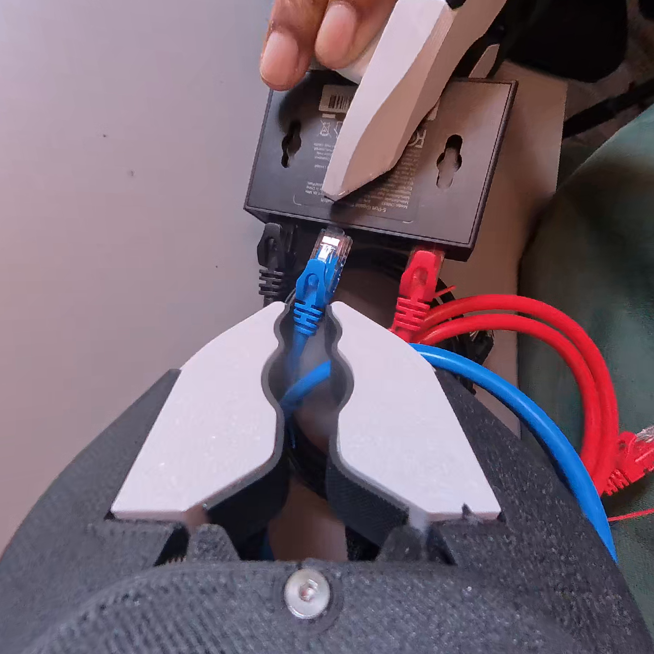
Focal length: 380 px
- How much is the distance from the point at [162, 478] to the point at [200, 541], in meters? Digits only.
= 0.015
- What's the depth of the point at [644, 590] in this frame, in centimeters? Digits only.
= 20.3
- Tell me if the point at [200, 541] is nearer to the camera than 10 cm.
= Yes
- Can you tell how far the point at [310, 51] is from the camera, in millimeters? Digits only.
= 123
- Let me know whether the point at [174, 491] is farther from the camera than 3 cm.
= Yes
